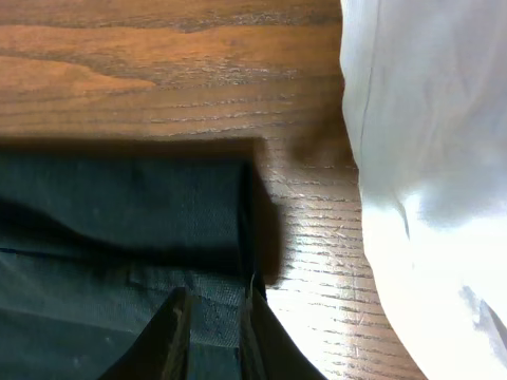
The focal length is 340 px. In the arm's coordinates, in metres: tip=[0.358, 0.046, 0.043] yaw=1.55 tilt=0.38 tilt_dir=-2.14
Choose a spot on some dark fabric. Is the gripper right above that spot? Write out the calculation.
Dark fabric: at (43, 246)
Spot straight below the gripper: (254, 246)
Offset right in the image ≈ -0.109 m
Offset up in the image ≈ -0.013 m
Image right, in the arm's axes = (cos(yaw), sin(yaw)) = (cos(1.55), sin(1.55)) = (0.021, 1.000)
Image up, in the arm's axes = (-sin(yaw), cos(yaw)) = (-1.000, 0.021)
Move = offset right × image right + offset up × image up = -0.109 × (0.021, 1.000) + (-0.013) × (-1.000, 0.021) = (0.011, -0.109) m
Goal = tip + move = (0.358, 0.046) + (0.011, -0.109) = (0.369, -0.063) m
Length of the move = √(0.011² + (-0.109)²) = 0.110 m
Lined up (within 0.02 m)? 0.110 ≥ 0.02, so no
